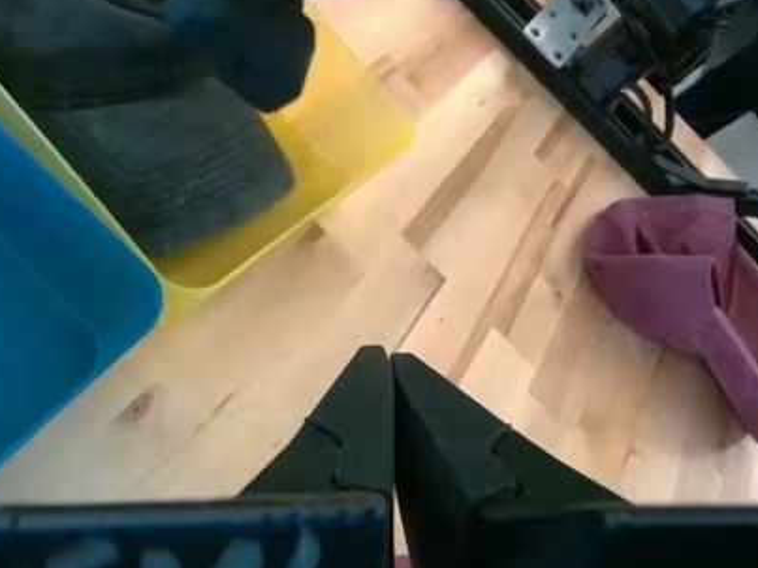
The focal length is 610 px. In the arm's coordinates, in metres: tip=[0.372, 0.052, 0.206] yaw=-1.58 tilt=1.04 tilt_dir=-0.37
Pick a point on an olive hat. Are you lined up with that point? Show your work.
Olive hat: pixel (110, 79)
Spot straight below the gripper: (112, 553)
Offset right in the image ≈ -0.058 m
Offset up in the image ≈ 0.195 m
Image right, in the arm's axes = (cos(yaw), sin(yaw)) = (cos(-1.58), sin(-1.58)) = (-0.009, -1.000)
Image up, in the arm's axes = (-sin(yaw), cos(yaw)) = (1.000, -0.009)
Move = offset right × image right + offset up × image up = -0.058 × (-0.009, -1.000) + 0.195 × (1.000, -0.009) = (0.196, 0.056) m
Goal = tip + move = (0.372, 0.052) + (0.196, 0.056) = (0.568, 0.108) m
Distance to move = √(0.196² + 0.056²) = 0.204 m
Lined up (within 0.02 m)? 0.204 ≥ 0.02, so no
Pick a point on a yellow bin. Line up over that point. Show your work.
Yellow bin: pixel (345, 125)
Spot straight below the gripper: (112, 553)
Offset right in the image ≈ 0.090 m
Offset up in the image ≈ 0.270 m
Image right, in the arm's axes = (cos(yaw), sin(yaw)) = (cos(-1.58), sin(-1.58)) = (-0.009, -1.000)
Image up, in the arm's axes = (-sin(yaw), cos(yaw)) = (1.000, -0.009)
Move = offset right × image right + offset up × image up = 0.090 × (-0.009, -1.000) + 0.270 × (1.000, -0.009) = (0.269, -0.092) m
Goal = tip + move = (0.372, 0.052) + (0.269, -0.092) = (0.641, -0.040) m
Distance to move = √(0.269² + (-0.092)²) = 0.284 m
Lined up to begin with (within 0.02 m)? 0.284 ≥ 0.02, so no
